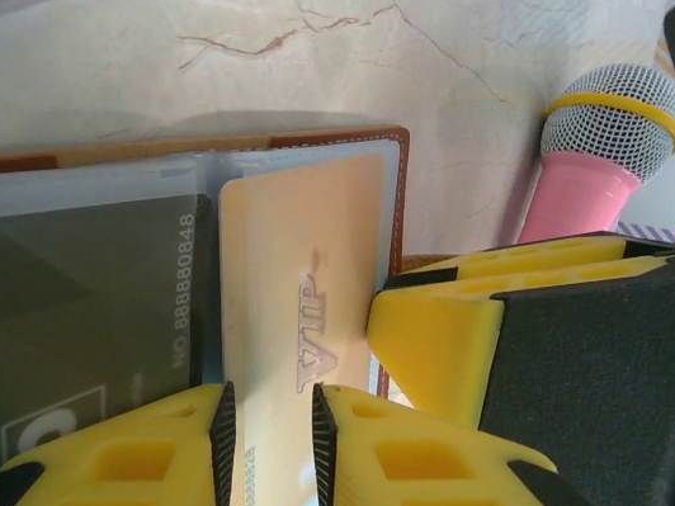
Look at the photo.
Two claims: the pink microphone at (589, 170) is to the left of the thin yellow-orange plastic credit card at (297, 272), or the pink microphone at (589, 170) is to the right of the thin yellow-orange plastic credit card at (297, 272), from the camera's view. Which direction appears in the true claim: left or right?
right
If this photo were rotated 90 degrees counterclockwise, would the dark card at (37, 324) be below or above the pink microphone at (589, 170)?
below
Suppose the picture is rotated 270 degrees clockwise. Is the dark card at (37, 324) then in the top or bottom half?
bottom
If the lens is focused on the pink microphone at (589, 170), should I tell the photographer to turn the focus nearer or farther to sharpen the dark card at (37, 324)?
nearer
